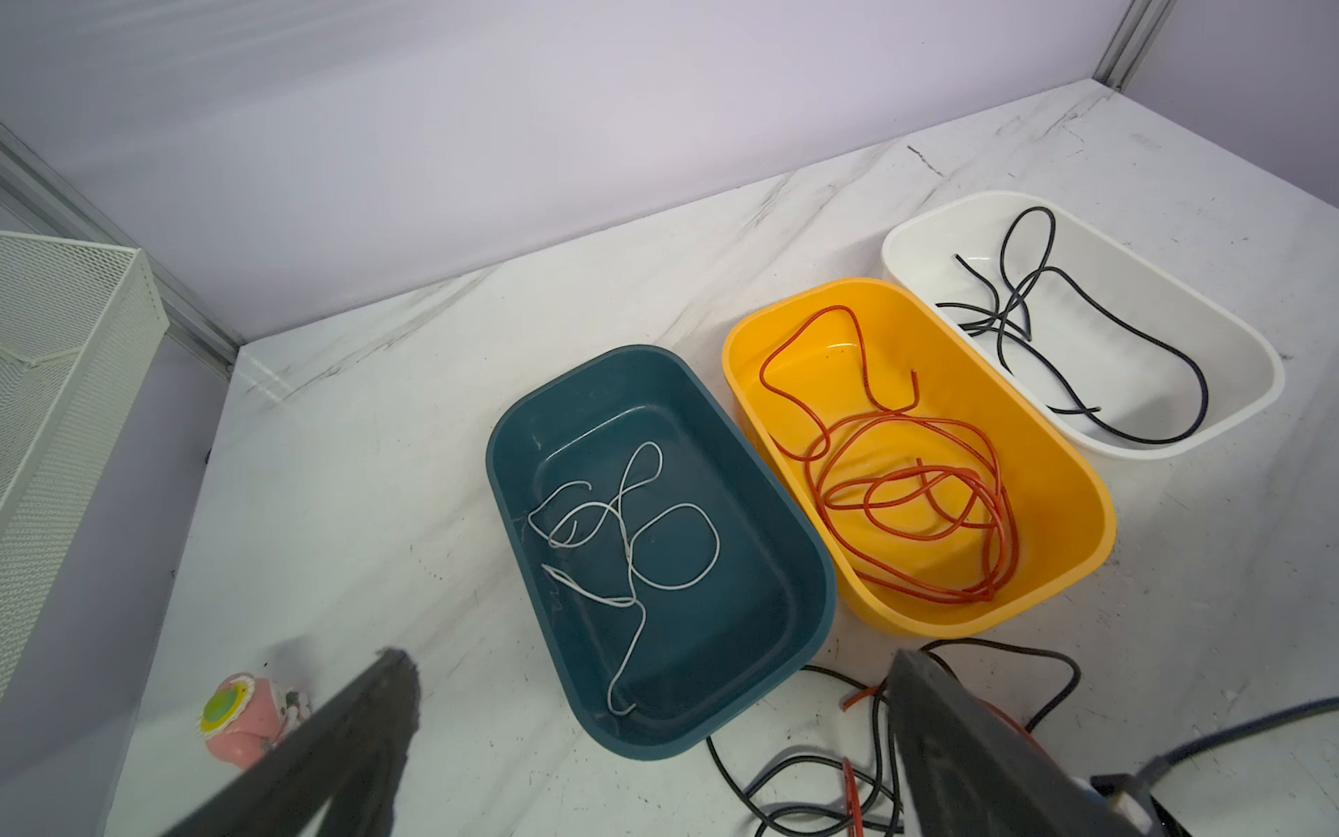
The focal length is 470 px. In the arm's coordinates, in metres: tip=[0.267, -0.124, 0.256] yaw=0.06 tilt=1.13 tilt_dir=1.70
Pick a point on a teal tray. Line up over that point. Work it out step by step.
Teal tray: pixel (508, 464)
Going straight down, the gripper lands at: (706, 760)
Offset right in the picture: about -0.134 m
Offset up in the picture: about 0.169 m
Picture right, in the arm's axes = (cos(yaw), sin(yaw)) = (cos(0.06), sin(0.06)) = (0.998, 0.060)
Picture up, in the arm's axes = (-sin(yaw), cos(yaw)) = (-0.060, 0.998)
Move = offset right * picture right + offset up * picture up = -0.134 * (0.998, 0.060) + 0.169 * (-0.060, 0.998) = (-0.144, 0.161) m
New position = tip + move = (0.267, -0.124) + (-0.144, 0.161) = (0.123, 0.037) m
Distance to move = sqrt((-0.144)^2 + 0.161^2) = 0.216 m
Already lined up (within 0.02 m)? 0.216 >= 0.02, so no
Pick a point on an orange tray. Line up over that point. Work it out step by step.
Orange tray: pixel (1086, 499)
Going straight down, the gripper lands at: (706, 760)
Offset right in the picture: about 0.235 m
Offset up in the picture: about 0.112 m
Picture right, in the arm's axes = (cos(yaw), sin(yaw)) = (cos(0.06), sin(0.06)) = (0.998, 0.060)
Picture up, in the arm's axes = (-sin(yaw), cos(yaw)) = (-0.060, 0.998)
Move = offset right * picture right + offset up * picture up = 0.235 * (0.998, 0.060) + 0.112 * (-0.060, 0.998) = (0.228, 0.126) m
New position = tip + move = (0.267, -0.124) + (0.228, 0.126) = (0.495, 0.002) m
Distance to move = sqrt(0.228^2 + 0.126^2) = 0.260 m
Already lined up (within 0.02 m)? 0.260 >= 0.02, so no
